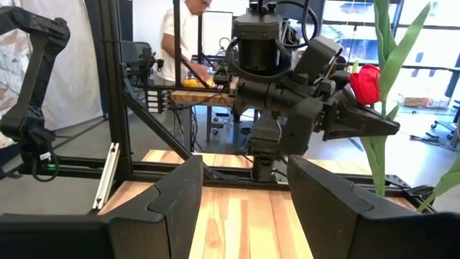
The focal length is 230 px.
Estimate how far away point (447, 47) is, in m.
3.867
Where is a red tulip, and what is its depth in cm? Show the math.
Pixel: (364, 79)
Edges: (365, 65), (365, 104)
Size in the image = 104 - 65 = 39 px
True size ≈ 4.5 cm
Depth = focal length · true size / size in the image = 230 · 4.5 / 39 = 26.5 cm
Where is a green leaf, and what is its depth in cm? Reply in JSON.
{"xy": [397, 57], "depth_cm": 23.4}
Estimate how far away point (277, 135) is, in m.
0.535
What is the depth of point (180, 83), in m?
1.767
